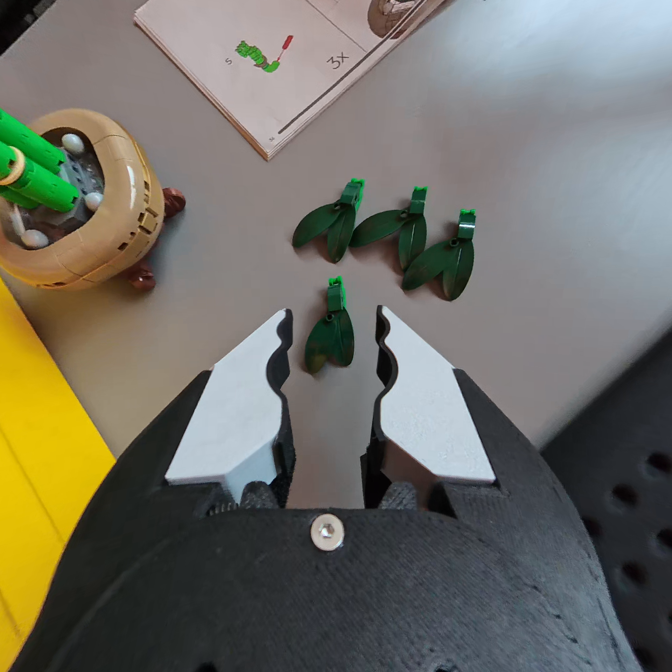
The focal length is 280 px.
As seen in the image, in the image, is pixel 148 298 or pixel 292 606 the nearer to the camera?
pixel 292 606

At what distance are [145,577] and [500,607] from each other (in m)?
0.055

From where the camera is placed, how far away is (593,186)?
16.4cm

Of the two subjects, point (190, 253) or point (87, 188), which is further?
point (190, 253)

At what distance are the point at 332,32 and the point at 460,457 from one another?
27.8 cm

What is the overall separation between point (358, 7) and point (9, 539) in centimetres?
35.4

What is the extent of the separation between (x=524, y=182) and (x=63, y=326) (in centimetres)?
32.1

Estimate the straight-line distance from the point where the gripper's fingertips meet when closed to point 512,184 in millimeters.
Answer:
134

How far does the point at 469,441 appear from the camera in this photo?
7.0 centimetres

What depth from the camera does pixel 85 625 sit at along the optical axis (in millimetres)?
41

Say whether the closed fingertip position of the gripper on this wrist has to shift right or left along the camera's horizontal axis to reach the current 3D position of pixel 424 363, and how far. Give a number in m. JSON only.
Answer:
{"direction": "right", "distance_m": 0.031}

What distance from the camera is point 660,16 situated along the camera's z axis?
170 mm

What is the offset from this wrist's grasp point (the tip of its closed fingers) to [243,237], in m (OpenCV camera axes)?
(-0.062, -0.052, 0.038)

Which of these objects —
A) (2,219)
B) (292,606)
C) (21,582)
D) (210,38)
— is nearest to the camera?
(292,606)

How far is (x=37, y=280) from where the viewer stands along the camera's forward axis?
0.150 metres

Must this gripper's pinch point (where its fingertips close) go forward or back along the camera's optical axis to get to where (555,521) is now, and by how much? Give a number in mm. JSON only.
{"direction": "back", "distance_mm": 98}

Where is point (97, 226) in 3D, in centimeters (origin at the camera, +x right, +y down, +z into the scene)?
(-12.2, -5.6, 14.4)

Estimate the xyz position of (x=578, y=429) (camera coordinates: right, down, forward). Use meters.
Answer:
(0.123, 0.047, 0.143)

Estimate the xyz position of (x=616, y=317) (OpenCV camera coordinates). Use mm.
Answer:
(154, -10, 155)

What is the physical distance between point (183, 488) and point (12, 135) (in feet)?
0.601

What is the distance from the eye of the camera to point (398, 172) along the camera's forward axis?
182mm

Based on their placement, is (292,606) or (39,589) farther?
(39,589)

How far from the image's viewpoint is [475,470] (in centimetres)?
6.4

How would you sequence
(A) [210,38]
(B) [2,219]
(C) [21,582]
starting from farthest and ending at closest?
(A) [210,38] → (B) [2,219] → (C) [21,582]

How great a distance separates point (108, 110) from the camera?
0.219 meters

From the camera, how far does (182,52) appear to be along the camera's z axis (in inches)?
8.46

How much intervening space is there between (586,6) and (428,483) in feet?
0.981
